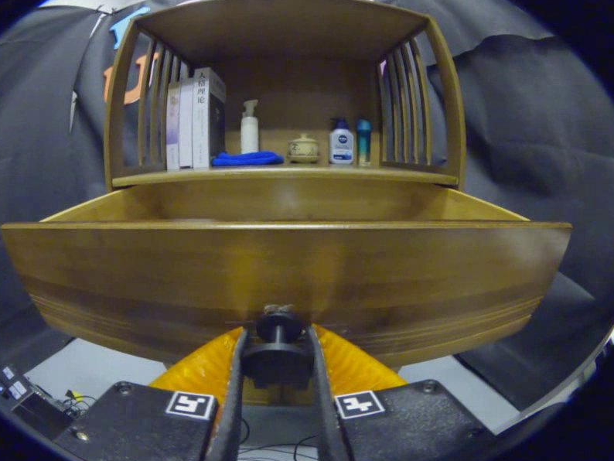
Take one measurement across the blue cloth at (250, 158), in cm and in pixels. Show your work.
Physical size ≈ 14.6 cm
Edges: (212, 160), (282, 157)
Size in the image = √((282 - 212)² + (160 - 157)²) = 70 px
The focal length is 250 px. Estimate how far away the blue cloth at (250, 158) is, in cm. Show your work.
Depth = focal length × physical size / size in the image = 250 × 14.6 / 70 = 52.1 cm
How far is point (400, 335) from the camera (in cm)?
14.7
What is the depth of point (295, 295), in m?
0.136
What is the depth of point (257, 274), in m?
0.132
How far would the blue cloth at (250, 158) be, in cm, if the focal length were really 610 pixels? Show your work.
Depth = focal length × physical size / size in the image = 610 × 14.6 / 70 = 127.2 cm
